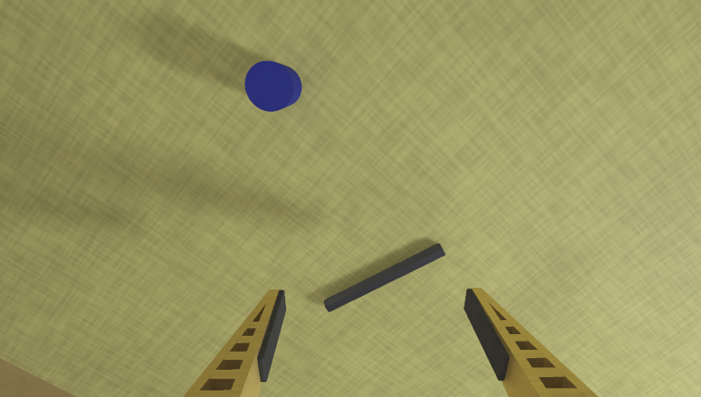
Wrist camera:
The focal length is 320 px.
Question: How far forward is the cylinder, measured from the fingertips along where the gripper points, in inches?
Answer: 0.6 inches

Question: Distance and direction, both horizontal and vertical, from the gripper's aim to the surface at column 594, row 222?
A) right by 4.9 inches, up by 0.6 inches B) left by 4.9 inches, up by 0.6 inches
Answer: A) right by 4.9 inches, up by 0.6 inches

Question: Which way should you move, and how far in each direction, so you point directly at the cylinder?
A) right by 1.6 inches, down by 3.5 inches B) left by 1.6 inches, up by 3.5 inches C) left by 1.6 inches, down by 3.5 inches D) right by 1.6 inches, up by 3.5 inches
Answer: B) left by 1.6 inches, up by 3.5 inches

Question: how much further forward from the gripper tips to the driver bit
A) 10.7 inches B) 2.7 inches C) 5.4 inches D) 1.4 inches
Answer: D) 1.4 inches

Question: How far apart are the fingertips and the surface at column 591, row 367?
A) 2.0 inches B) 3.8 inches C) 7.1 inches
Answer: C) 7.1 inches

